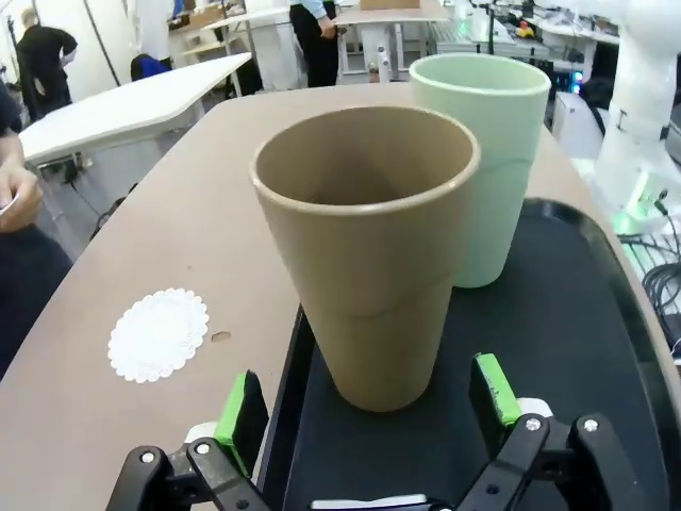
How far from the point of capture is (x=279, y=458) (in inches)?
7.87

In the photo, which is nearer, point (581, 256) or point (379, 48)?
point (581, 256)

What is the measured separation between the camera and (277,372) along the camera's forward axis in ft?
0.845

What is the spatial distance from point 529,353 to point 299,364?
0.157 meters

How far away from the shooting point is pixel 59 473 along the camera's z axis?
7.90 inches

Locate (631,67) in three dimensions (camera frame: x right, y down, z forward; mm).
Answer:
(449, -291, 413)

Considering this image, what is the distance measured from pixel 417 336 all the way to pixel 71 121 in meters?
1.409

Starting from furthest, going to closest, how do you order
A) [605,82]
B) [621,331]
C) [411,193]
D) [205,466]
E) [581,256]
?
[605,82]
[581,256]
[621,331]
[411,193]
[205,466]

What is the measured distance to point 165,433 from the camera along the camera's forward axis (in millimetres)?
227

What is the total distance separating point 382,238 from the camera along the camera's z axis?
0.115 meters

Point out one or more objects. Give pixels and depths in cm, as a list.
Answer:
- doily [159,334]: 29.4 cm

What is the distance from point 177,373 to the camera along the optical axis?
0.867 feet

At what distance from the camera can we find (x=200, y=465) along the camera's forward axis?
81 millimetres

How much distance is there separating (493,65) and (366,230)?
19.5 cm

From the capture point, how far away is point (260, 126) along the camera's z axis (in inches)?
23.11

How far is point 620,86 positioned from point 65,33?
12.139 ft

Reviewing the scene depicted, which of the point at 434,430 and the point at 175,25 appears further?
the point at 175,25

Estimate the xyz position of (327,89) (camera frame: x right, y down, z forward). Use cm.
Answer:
(-2.0, -31.9, 68.6)
